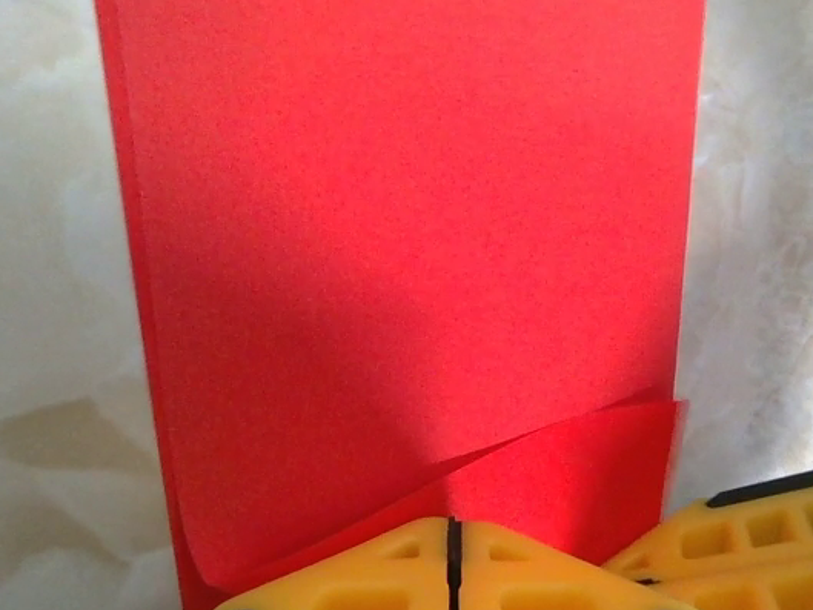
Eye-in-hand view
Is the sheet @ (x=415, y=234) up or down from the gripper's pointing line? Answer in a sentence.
In the end effector's frame, the vertical direction toward the sheet @ (x=415, y=234) is up.
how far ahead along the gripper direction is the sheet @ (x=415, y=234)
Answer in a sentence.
The approach depth from the fingertips to the sheet @ (x=415, y=234) is about 1.4 centimeters.
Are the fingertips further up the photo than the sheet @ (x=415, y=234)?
No.
